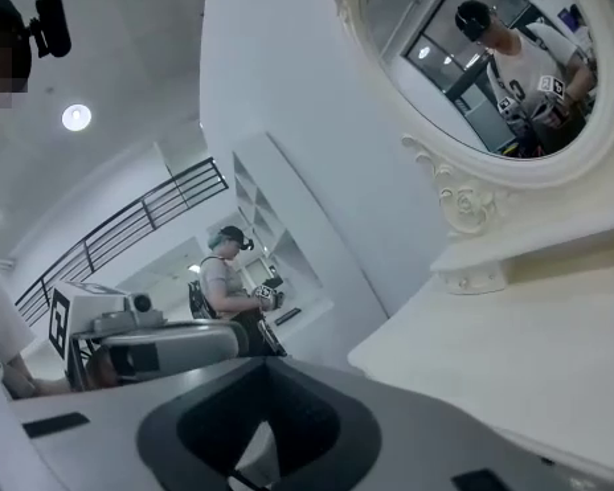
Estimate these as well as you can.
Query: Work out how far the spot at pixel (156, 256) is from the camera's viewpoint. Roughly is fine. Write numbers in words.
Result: two hundred sixty-one centimetres
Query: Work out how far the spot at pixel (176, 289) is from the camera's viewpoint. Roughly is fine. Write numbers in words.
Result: three hundred thirty-eight centimetres
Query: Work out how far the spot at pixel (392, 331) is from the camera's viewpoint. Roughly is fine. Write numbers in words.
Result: fifty-one centimetres
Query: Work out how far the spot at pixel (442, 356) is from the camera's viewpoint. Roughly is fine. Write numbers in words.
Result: thirty-two centimetres
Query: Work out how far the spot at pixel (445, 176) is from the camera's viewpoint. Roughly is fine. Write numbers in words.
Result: forty-seven centimetres
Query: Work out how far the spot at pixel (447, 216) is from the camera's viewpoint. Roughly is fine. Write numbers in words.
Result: fifty-two centimetres
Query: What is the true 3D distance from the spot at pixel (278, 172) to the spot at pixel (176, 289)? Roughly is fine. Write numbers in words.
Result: three hundred fifty-two centimetres
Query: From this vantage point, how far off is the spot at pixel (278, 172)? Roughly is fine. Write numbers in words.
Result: one hundred eighteen centimetres
